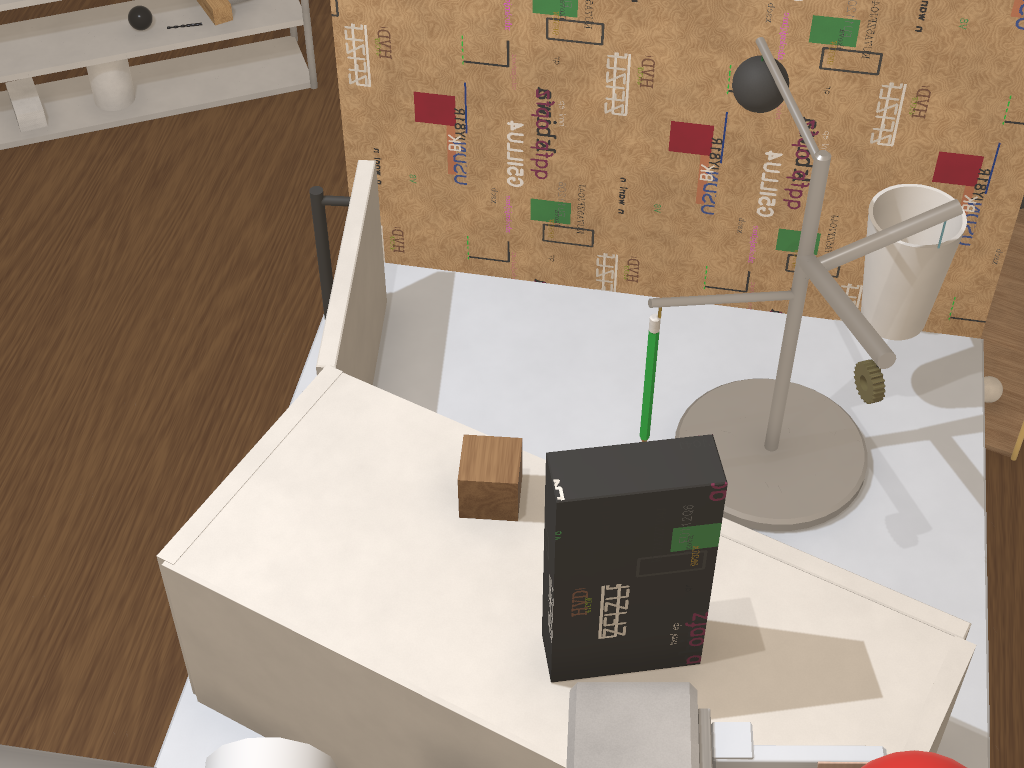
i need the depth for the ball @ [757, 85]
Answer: 3.7 ft.
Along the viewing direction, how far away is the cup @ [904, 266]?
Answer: 3.9 ft.
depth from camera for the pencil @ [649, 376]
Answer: 3.8 ft.
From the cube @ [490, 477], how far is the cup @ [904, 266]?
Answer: 1.2 ft.
